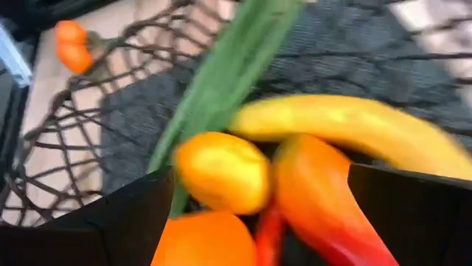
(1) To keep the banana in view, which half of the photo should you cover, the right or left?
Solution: left
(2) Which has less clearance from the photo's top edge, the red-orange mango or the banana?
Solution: the banana
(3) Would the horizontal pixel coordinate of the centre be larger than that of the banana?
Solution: no
